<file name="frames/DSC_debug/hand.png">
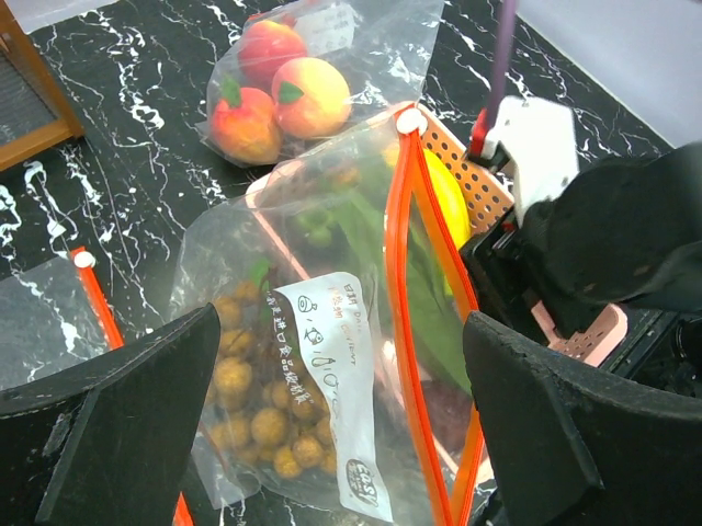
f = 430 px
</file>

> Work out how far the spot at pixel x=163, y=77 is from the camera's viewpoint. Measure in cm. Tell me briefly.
50.1 cm from the camera.
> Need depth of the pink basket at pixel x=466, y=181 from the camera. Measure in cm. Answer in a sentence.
I'd say 42.9 cm.
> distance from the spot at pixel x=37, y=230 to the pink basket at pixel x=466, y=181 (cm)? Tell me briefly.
approx 42.1 cm
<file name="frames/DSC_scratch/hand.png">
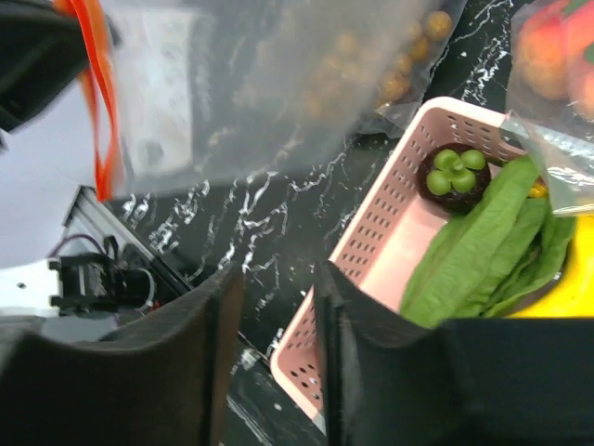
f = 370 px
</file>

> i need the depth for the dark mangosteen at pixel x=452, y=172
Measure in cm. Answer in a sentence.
The camera is 30.6 cm from the dark mangosteen at pixel x=452, y=172.
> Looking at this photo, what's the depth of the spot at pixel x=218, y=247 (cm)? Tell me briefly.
52.2 cm.
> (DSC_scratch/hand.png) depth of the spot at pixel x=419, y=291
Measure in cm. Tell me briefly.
Close to 32.1 cm.
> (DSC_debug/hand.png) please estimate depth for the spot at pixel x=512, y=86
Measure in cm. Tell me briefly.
Roughly 57.8 cm.
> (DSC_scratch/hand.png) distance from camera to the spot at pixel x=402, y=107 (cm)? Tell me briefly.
Roughly 34.8 cm from the viewpoint.
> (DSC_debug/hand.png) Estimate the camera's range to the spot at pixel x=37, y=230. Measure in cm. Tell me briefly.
About 40.9 cm.
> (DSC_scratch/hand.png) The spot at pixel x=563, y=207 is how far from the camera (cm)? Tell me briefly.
21.1 cm from the camera.
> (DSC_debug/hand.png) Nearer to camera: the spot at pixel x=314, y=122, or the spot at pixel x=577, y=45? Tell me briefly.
Closer: the spot at pixel x=314, y=122
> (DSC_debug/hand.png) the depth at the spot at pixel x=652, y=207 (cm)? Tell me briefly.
Roughly 15.1 cm from the viewpoint.
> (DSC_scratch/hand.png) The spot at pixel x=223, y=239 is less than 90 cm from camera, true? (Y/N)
Y
